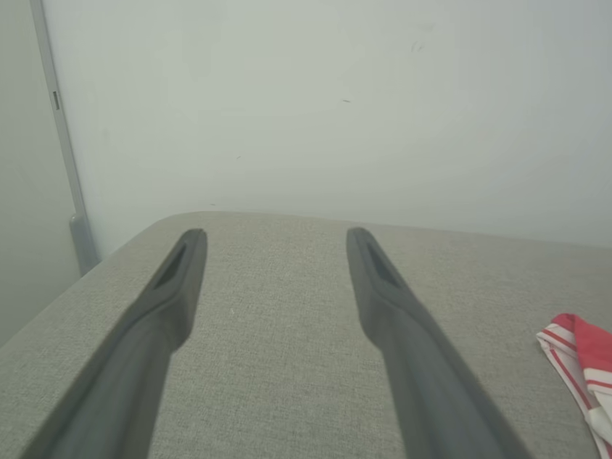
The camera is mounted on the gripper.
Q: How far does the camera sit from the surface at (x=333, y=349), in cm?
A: 30.0 centimeters, roughly.
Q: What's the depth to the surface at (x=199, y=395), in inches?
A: Maybe 10.3 inches.
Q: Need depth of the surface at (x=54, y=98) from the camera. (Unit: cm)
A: Estimated at 68.6 centimeters.
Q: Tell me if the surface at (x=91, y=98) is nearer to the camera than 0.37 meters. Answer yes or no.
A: No
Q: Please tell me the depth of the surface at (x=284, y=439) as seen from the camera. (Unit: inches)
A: About 9.3 inches.
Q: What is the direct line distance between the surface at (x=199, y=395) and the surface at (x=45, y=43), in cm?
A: approx 74.8 centimeters
